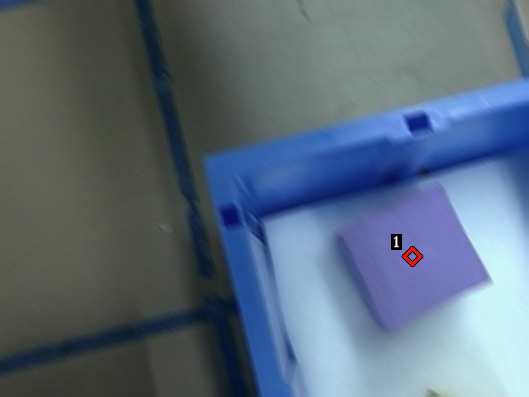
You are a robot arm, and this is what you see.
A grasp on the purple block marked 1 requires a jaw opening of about 61 mm.
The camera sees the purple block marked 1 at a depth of 365 mm.
